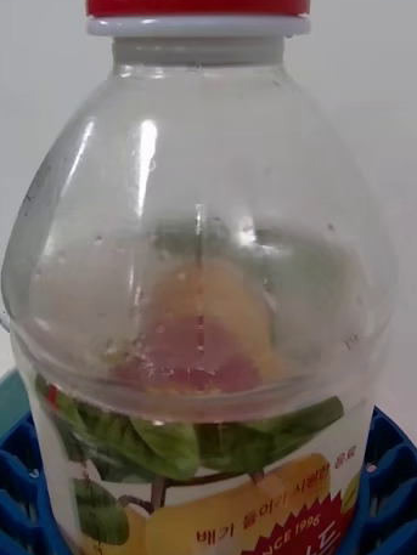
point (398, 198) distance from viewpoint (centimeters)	23.9
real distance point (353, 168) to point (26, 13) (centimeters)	37.7
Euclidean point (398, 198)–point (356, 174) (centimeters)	2.5
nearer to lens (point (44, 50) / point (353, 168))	point (353, 168)
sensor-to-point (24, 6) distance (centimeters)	43.9
